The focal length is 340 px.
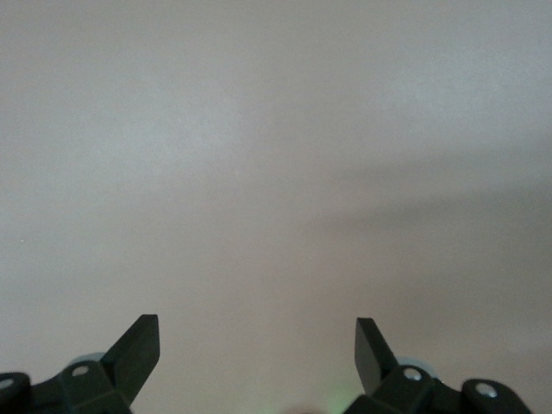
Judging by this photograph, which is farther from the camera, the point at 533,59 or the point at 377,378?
the point at 533,59

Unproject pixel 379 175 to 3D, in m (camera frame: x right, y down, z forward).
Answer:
(0.183, -0.064, 0.610)

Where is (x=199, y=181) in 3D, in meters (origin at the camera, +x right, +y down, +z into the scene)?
(-0.145, -0.053, 0.613)

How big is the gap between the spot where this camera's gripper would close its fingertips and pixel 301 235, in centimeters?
46.8

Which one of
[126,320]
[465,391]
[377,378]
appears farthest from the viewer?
[126,320]

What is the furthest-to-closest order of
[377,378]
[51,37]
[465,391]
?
[51,37] → [377,378] → [465,391]

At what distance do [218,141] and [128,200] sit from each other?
0.663 ft

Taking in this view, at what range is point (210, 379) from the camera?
679 mm

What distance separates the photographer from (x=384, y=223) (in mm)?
625

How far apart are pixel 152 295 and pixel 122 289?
0.058 m

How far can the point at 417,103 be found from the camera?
589mm

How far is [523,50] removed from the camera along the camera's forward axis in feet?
1.883

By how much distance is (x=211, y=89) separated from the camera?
58.6 centimetres

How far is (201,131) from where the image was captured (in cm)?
59.8

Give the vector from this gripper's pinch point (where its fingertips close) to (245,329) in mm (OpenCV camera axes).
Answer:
(-56, 174, 497)

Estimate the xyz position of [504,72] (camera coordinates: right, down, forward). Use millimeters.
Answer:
(396, -242, 580)

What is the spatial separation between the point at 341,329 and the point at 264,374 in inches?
7.18

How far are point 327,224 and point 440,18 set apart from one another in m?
0.405

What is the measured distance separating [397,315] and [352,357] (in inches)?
4.91

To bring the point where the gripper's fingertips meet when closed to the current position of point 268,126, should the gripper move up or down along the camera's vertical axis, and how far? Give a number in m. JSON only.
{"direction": "up", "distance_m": 0.213}

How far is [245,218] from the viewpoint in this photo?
62.4 cm

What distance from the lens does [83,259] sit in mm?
638

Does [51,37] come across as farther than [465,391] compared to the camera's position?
Yes

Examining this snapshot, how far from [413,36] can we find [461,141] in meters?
0.203

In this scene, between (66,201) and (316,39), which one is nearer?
(316,39)

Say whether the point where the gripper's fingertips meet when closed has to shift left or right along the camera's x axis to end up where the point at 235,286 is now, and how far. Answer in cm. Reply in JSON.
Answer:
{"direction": "left", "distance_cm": 7.2}

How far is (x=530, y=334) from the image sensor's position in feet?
2.168
